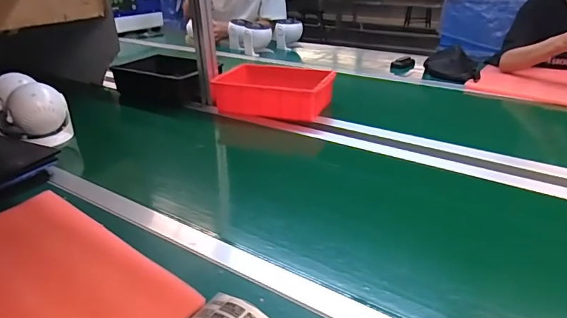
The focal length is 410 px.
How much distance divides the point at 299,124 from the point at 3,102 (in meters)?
0.693

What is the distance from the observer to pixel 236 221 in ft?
4.221

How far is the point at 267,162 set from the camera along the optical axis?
1.189m

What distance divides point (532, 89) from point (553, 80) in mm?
132

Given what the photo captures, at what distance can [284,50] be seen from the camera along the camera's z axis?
1744 mm

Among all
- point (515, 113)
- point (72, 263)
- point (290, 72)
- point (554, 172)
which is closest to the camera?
point (72, 263)

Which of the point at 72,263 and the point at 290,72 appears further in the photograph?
the point at 290,72

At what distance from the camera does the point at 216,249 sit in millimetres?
597

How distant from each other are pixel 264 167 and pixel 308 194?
0.499 ft

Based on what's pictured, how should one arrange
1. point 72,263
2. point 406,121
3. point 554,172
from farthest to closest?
point 406,121, point 554,172, point 72,263

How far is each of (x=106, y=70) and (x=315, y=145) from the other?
2.330ft

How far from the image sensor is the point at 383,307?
0.499 m

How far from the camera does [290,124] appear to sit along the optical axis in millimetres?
1056

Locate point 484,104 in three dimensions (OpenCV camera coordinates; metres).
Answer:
(0.666, -0.178, 1.353)

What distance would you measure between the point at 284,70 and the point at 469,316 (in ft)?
2.761

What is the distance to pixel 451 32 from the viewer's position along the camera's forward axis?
2.248 m

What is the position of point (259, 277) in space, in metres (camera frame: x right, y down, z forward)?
(-0.033, 0.160, 0.543)

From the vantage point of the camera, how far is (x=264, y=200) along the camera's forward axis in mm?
1240

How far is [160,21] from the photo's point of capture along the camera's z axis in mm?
2208

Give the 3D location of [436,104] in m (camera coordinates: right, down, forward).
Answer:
(0.527, -0.188, 1.412)

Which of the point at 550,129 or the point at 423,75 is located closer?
the point at 550,129

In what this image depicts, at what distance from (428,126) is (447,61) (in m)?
0.246

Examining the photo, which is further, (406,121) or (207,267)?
(406,121)
